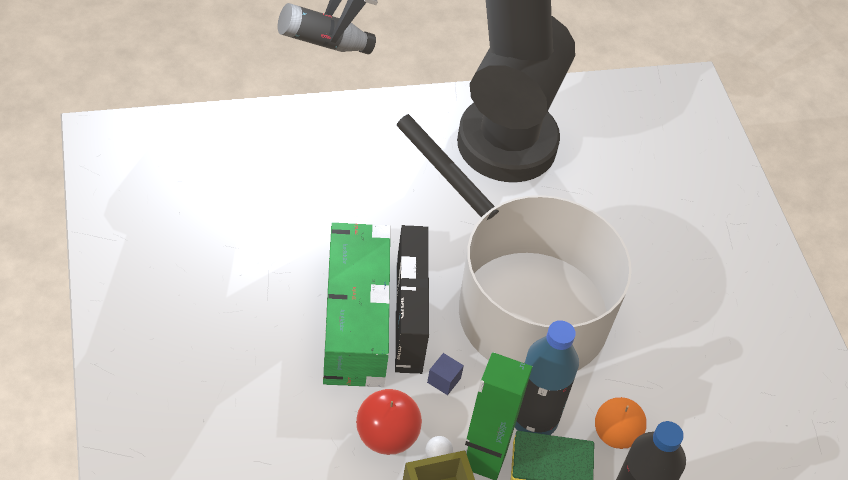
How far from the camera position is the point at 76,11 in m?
3.083

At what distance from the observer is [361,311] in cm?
153.9

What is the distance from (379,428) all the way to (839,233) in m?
1.738

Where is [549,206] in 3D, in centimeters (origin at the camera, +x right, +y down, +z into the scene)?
(15.8, -4.2, 163.5)

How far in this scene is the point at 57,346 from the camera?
8.240 ft

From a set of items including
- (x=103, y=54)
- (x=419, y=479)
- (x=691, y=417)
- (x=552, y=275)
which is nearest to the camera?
(x=419, y=479)

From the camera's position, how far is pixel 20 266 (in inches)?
103.07

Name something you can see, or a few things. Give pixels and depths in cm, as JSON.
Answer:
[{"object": "box", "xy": [412, 300], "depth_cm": 154.1}, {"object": "bottle", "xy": [322, 30], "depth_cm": 177.1}]

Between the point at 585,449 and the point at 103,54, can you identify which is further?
the point at 103,54

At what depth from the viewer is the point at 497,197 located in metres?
1.766

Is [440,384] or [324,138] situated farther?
[324,138]

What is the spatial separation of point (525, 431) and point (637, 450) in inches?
6.88

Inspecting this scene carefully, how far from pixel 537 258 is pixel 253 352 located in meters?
0.394

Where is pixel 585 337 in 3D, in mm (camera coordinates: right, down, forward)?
(191, 116, 1537)

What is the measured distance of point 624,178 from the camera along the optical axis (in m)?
1.810

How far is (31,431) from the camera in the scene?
239.4cm

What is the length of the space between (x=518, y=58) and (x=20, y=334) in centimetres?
132.6

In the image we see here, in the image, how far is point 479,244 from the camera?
5.356 ft
